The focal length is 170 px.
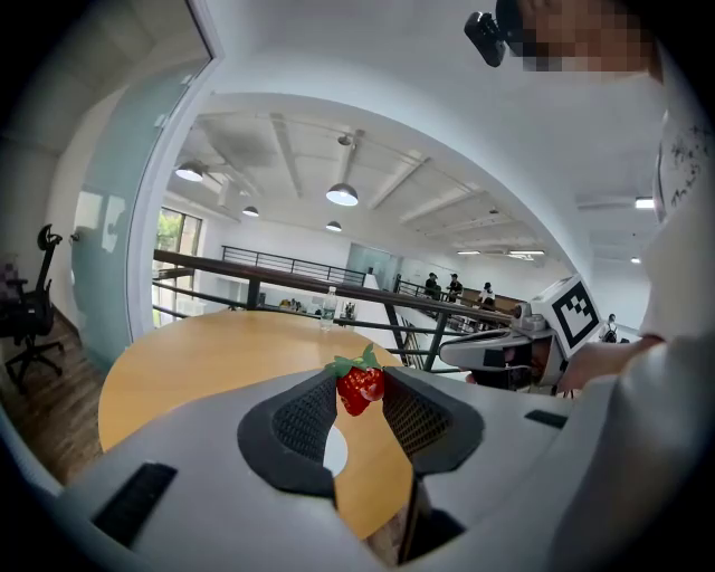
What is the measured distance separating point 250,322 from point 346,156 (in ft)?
12.057

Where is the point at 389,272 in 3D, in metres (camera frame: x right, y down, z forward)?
(1.244, -0.533, 6.544)

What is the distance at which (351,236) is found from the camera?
6075mm

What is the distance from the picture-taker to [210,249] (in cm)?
458.5

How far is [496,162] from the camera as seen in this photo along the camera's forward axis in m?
1.046

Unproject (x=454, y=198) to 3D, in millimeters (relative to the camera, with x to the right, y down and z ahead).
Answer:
(2462, -2235, 3690)

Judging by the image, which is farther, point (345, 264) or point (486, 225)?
point (345, 264)

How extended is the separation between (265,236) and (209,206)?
2163 millimetres

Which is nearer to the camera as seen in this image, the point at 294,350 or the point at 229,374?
the point at 229,374

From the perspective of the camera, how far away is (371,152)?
3.036 m

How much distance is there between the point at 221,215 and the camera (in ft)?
13.253

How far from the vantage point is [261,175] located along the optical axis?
13.355ft

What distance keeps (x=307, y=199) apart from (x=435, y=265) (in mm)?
5655

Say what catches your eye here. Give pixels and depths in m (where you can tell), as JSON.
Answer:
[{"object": "plate", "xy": [334, 446]}, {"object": "strawberry", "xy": [360, 387], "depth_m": 0.103}]

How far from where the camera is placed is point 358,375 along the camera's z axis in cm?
10.6

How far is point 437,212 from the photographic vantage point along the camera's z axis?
4.880m

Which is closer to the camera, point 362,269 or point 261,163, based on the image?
point 261,163

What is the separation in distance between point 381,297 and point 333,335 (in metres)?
0.412
